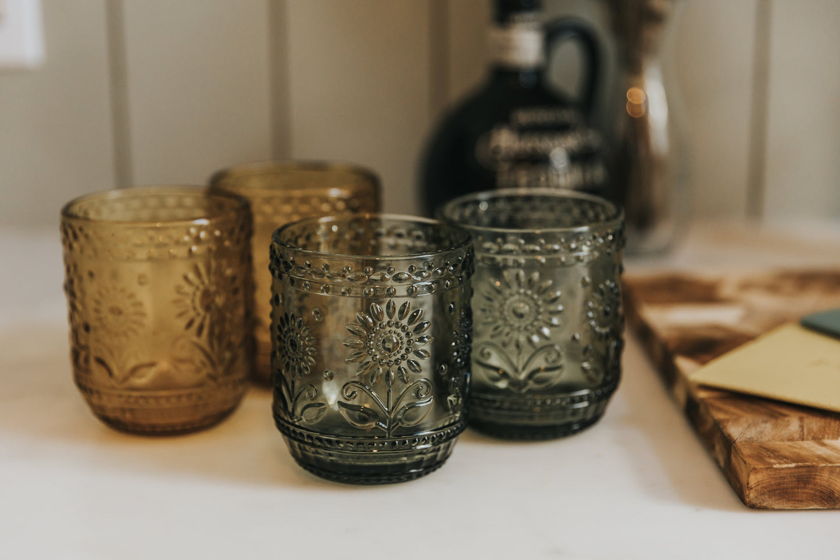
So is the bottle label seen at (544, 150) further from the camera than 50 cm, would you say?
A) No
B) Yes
B)
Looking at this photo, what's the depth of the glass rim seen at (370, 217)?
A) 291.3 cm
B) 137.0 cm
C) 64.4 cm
C)
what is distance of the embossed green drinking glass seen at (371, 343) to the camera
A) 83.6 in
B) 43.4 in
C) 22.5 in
C)
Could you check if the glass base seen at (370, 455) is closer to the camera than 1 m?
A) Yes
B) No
A)
